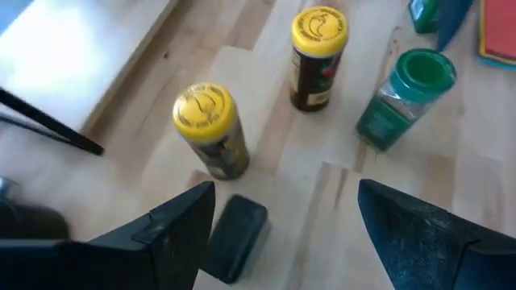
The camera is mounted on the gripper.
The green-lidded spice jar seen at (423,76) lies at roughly 19 centimeters from the camera.
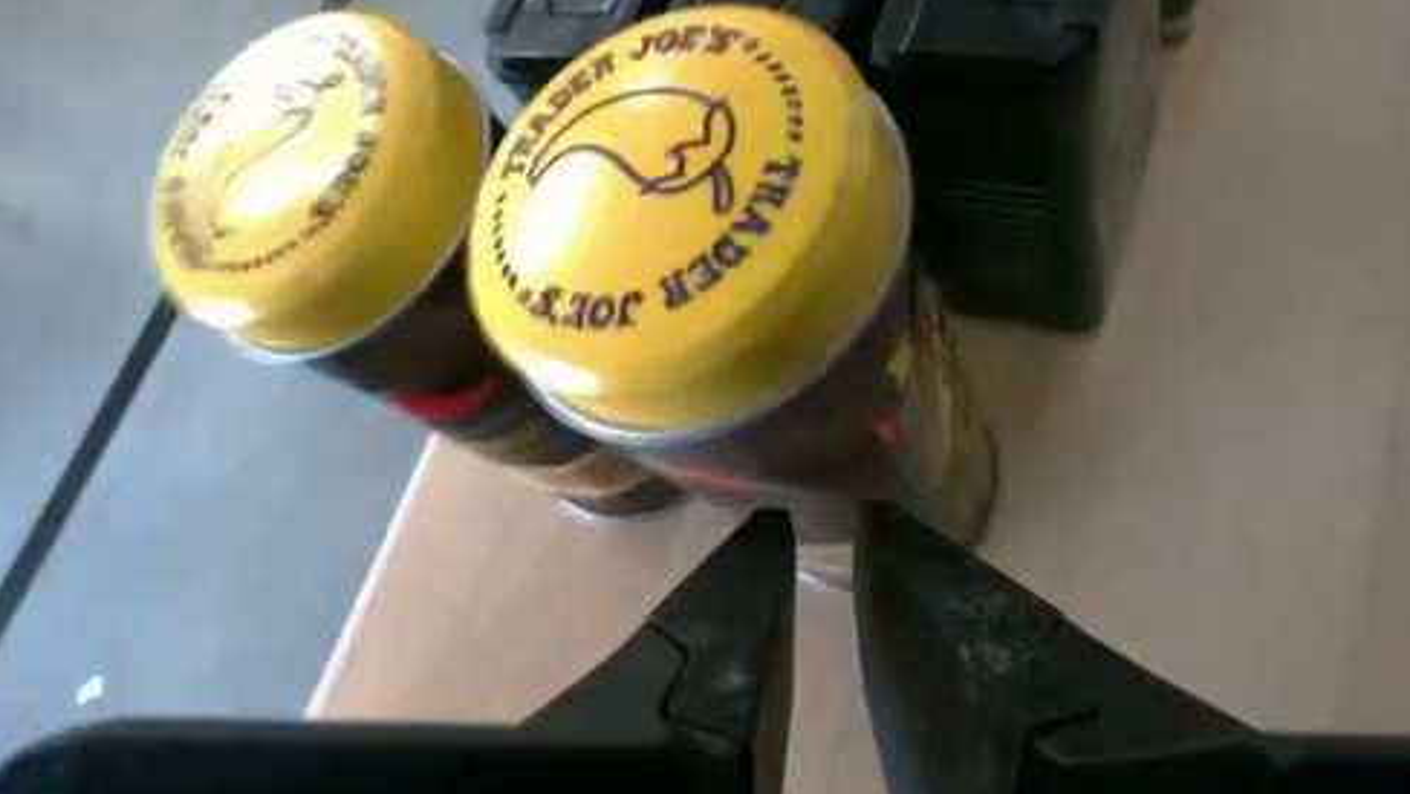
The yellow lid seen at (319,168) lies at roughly 12 centimeters from the camera.
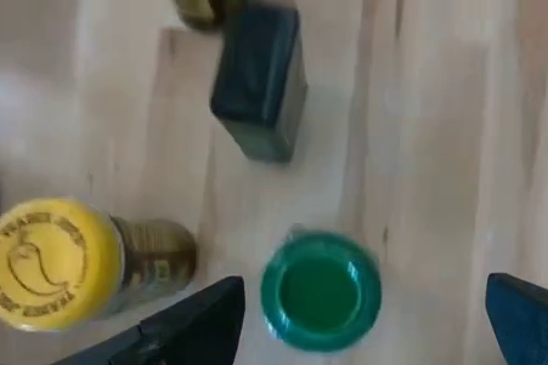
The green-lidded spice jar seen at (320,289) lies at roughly 14 centimeters from the camera.
